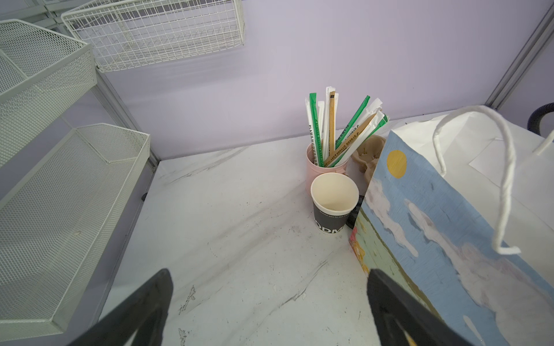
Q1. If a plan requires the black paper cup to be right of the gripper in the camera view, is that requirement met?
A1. yes

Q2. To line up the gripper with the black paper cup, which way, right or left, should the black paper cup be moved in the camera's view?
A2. left

